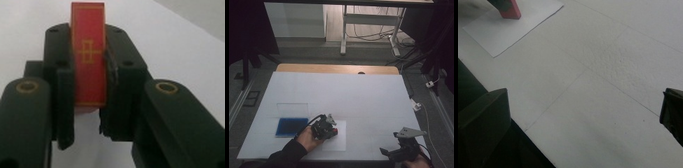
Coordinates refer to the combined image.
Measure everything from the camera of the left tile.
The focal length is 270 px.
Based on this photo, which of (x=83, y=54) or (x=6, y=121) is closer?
(x=6, y=121)

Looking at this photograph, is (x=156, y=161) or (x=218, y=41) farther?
(x=218, y=41)

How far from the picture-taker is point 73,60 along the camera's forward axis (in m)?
0.09

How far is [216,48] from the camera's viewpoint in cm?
14.2

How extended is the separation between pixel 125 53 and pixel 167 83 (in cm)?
1.7

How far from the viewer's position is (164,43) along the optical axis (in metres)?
0.14

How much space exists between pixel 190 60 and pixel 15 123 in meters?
0.10

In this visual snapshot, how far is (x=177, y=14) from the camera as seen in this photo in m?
0.14

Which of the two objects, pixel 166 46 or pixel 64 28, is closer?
pixel 64 28

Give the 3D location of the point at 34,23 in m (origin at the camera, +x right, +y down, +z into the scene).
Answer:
(-0.036, -0.028, 0.122)

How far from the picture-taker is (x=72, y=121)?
8.9cm

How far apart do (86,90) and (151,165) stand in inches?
1.32

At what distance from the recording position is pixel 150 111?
7.9cm

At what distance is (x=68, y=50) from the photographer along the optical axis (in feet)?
0.31

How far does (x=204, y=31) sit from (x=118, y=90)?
7.5 cm

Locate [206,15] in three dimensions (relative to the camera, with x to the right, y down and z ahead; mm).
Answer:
(46, -34, 144)

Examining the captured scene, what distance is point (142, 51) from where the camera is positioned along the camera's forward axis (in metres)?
0.13
